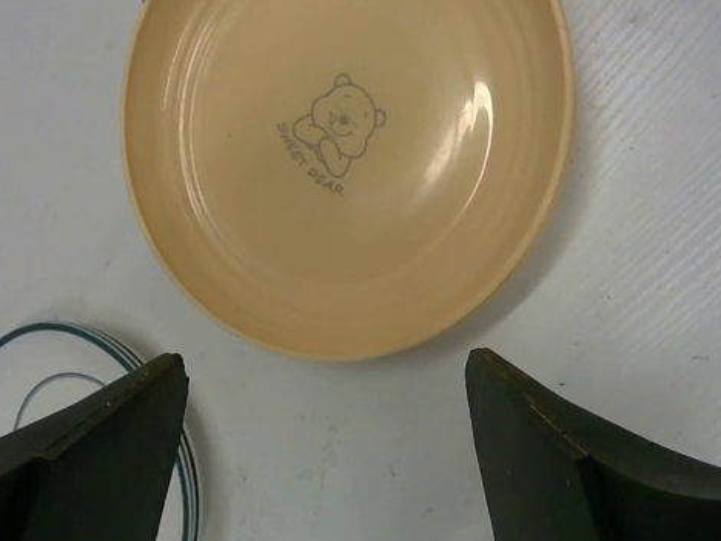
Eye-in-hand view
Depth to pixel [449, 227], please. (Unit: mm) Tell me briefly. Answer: The camera's distance to pixel [449, 227] comes out to 250 mm.
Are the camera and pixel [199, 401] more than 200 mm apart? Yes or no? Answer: Yes
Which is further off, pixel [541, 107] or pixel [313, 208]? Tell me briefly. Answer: For pixel [541, 107] versus pixel [313, 208], the deeper object is pixel [313, 208].
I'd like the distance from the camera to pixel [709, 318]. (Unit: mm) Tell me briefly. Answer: Pixel [709, 318] is at a depth of 230 mm.
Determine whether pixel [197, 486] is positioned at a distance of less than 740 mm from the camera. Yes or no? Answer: Yes
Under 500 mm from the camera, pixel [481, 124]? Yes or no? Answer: Yes
